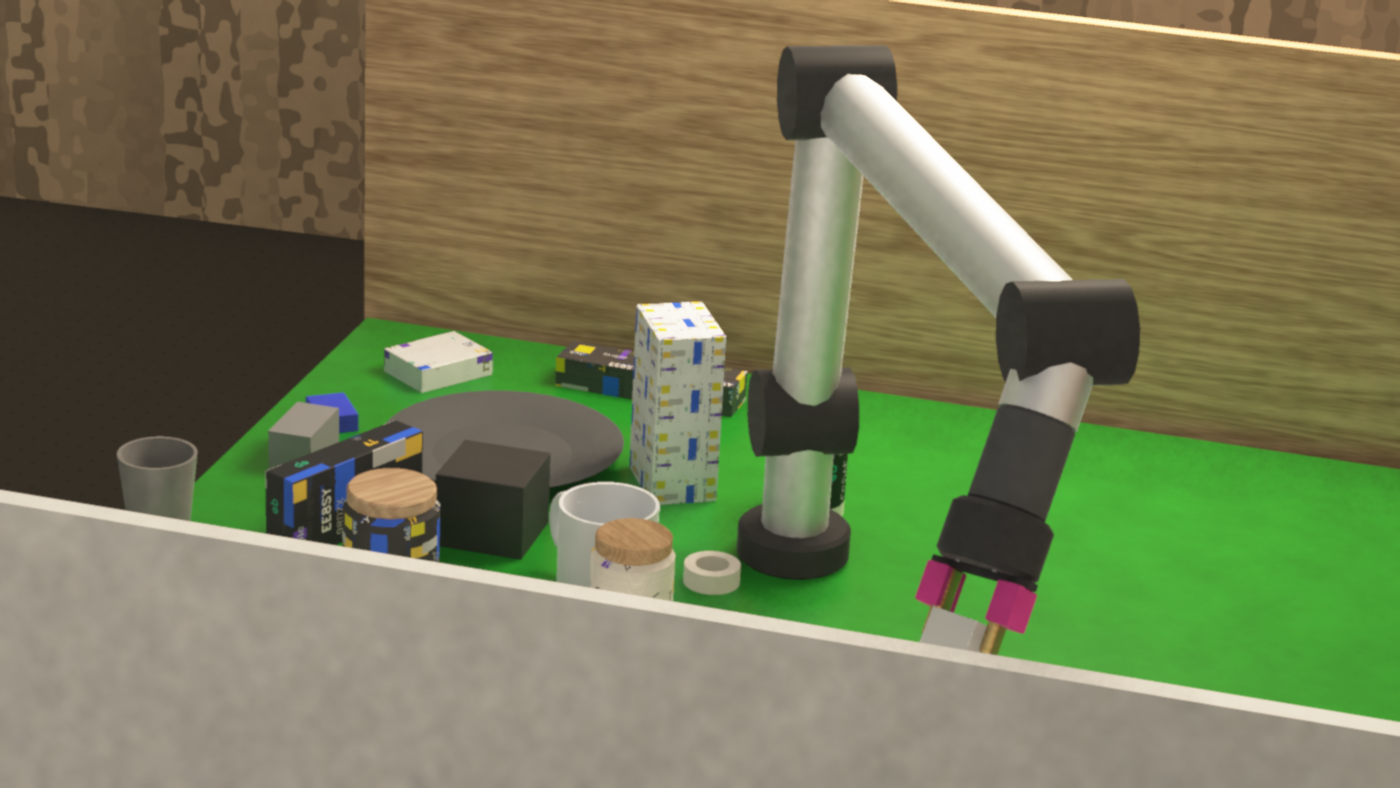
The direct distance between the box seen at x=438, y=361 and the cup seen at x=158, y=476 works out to 0.5 m.
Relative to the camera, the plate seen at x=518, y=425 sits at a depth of 2.9 m.
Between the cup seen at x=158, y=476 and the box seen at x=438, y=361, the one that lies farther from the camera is the box.
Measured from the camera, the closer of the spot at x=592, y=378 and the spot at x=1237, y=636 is the spot at x=1237, y=636.
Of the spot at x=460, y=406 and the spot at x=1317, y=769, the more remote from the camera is the spot at x=460, y=406.
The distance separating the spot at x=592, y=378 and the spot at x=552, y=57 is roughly 0.4 m.
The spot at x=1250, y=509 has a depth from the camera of 2.8 m.
